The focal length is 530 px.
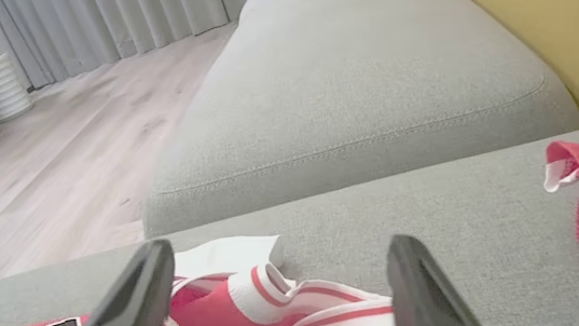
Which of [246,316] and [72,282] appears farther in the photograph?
[72,282]

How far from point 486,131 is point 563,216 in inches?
11.60

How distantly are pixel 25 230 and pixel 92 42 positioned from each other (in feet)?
8.62

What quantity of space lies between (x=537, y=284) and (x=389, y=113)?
0.38 meters

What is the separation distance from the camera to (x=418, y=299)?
0.303 feet

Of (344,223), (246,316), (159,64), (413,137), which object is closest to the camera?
(246,316)

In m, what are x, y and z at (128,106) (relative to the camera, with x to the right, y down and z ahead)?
(-0.786, -0.275, 2.605)

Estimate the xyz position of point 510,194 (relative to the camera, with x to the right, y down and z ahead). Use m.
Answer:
(0.152, 0.022, 0.369)

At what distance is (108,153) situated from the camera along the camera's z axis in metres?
2.04

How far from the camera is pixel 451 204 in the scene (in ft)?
1.25

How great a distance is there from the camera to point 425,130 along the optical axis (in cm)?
62.1

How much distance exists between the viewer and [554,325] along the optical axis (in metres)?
0.26

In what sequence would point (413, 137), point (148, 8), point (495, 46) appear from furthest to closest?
point (148, 8), point (495, 46), point (413, 137)

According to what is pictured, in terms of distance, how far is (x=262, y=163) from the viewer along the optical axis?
66.3cm

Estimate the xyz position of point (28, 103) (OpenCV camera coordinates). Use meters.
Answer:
(-1.703, -0.390, 3.452)

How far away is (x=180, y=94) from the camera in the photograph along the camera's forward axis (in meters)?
2.50

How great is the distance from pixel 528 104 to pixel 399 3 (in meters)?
0.48

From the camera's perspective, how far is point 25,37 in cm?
393.0

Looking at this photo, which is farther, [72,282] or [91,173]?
[91,173]

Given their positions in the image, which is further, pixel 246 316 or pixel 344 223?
pixel 344 223

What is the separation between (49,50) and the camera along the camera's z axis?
3962mm

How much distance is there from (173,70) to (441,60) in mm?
2467

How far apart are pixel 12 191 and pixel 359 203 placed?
197.0cm
